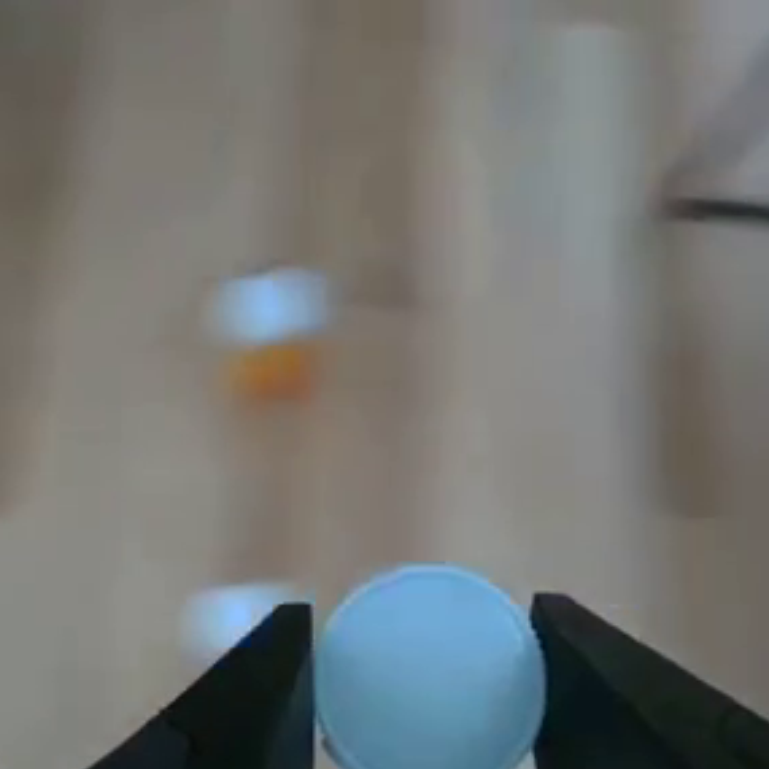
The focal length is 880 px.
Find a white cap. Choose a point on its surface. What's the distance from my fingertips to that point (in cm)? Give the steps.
Where the fingertips would meet: at (415, 640), depth ≈ 10.9 cm
White cap: at (427, 646), depth ≈ 9.1 cm
Ahead = object depth - fingertip depth = 9.1 - 10.9 = -1.8 cm
Right of the fingertips ≈ -0.1 cm
Down from the fingertips ≈ -0.2 cm
Distance = √(ahead² + right² + down²) = √((-1.8)² + (-0.1)² + (-0.2)²) = 1.8 cm
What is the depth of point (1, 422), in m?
0.352
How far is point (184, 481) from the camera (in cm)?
35.3
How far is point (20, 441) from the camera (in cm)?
35.1
